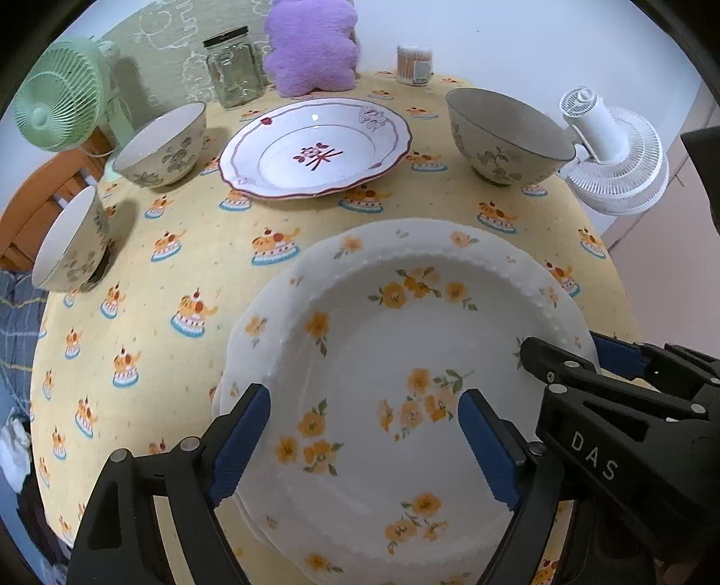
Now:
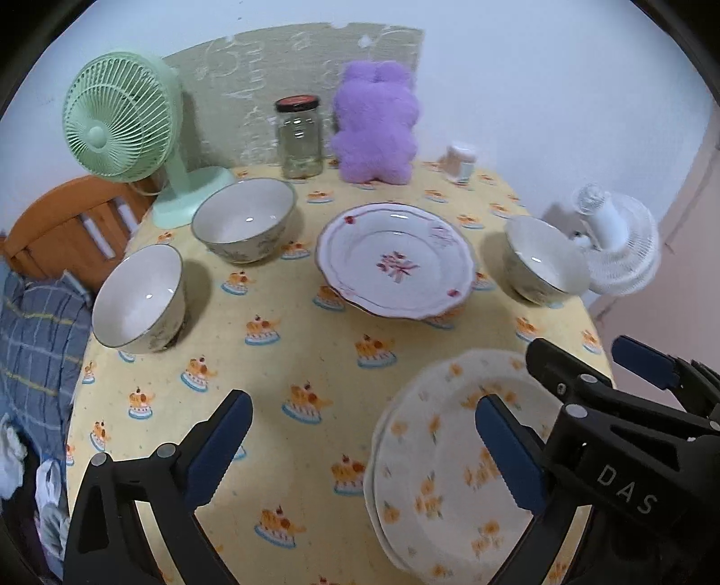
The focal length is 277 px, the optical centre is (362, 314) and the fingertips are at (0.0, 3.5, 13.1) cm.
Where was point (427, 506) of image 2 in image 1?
[311, 455]
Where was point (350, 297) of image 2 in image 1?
[240, 186]
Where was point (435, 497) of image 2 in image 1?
[327, 443]
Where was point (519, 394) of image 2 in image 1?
[470, 285]
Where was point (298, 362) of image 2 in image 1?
[193, 270]
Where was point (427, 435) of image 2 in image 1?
[305, 340]
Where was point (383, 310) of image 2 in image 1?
[274, 191]
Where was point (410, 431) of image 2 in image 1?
[272, 332]
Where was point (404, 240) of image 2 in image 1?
[330, 131]
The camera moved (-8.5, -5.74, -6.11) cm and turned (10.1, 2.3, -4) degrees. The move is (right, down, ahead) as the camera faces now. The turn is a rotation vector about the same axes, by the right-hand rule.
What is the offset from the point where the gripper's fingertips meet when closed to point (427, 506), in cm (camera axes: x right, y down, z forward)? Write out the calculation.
In image 1: (311, 455)
Lens distortion: too large to triangulate
Depth: about 16.7 cm
Right of the camera: about 4.9 cm
Down from the camera: about 14.5 cm
From the fingertips = (right, down, depth) - fingertips = (4.9, 14.5, 16.7) - (0.0, 3.5, 13.1) = (4.9, 11.0, 3.6) cm
Is that point where the fingertips would close? no
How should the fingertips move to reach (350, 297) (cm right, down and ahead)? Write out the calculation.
In image 1: (240, 186)
Lens distortion: too large to triangulate
Depth: about 25.7 cm
Right of the camera = (x - centre x) * depth / focal length = (350 - 362) * 25.7 / 277 = -1.1 cm
Down from the camera = (y - centre y) * depth / focal length = (297 - 314) * 25.7 / 277 = -1.6 cm
From the fingertips = (right, down, depth) - fingertips = (-1.1, -1.6, 25.7) - (0.0, 3.5, 13.1) = (-1.1, -5.1, 12.6) cm
Is that point where the fingertips would close? no
